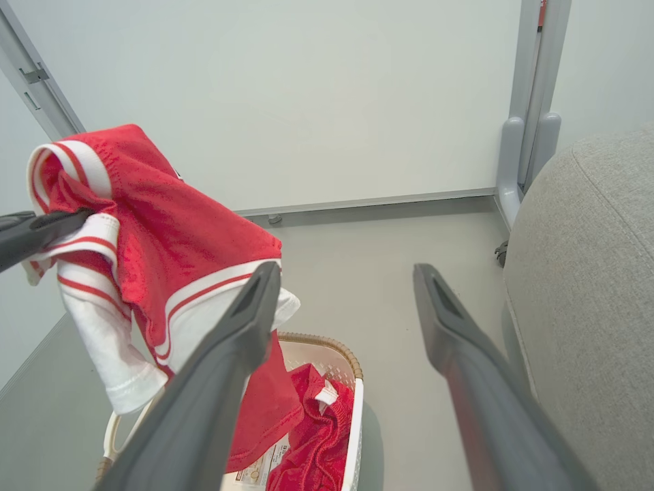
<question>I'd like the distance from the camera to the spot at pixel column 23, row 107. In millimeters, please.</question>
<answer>630 mm</answer>
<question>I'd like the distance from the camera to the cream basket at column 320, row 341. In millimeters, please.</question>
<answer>442 mm</answer>
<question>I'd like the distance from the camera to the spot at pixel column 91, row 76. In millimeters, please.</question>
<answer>708 mm</answer>
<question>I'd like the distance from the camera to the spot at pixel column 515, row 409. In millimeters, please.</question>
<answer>60 mm</answer>
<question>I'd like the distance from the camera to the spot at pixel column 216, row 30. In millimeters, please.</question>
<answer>620 mm</answer>
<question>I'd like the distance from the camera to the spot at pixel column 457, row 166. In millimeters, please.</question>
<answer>728 mm</answer>
